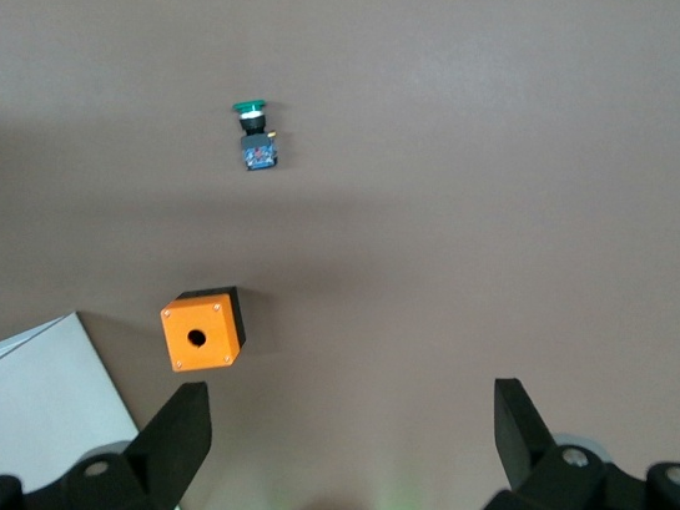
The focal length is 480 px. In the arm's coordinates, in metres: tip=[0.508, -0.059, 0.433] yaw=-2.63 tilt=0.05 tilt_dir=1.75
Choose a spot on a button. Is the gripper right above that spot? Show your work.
Button: at (253, 136)
Going straight down, the gripper lands at: (378, 203)
Error right in the image ≈ -0.143 m
Error up in the image ≈ 0.085 m
Image right, in the arm's axes = (cos(yaw), sin(yaw)) = (cos(-2.63), sin(-2.63)) = (-0.872, -0.490)
Image up, in the arm's axes = (-sin(yaw), cos(yaw)) = (0.490, -0.872)
Move = error right × image right + error up × image up = -0.143 × (-0.872, -0.490) + 0.085 × (0.490, -0.872) = (0.166, -0.004) m
Goal = tip + move = (0.508, -0.059) + (0.166, -0.004) = (0.674, -0.063) m
Distance to move = √(0.166² + (-0.004)²) = 0.166 m
Lined up (within 0.02 m)? 0.166 ≥ 0.02, so no
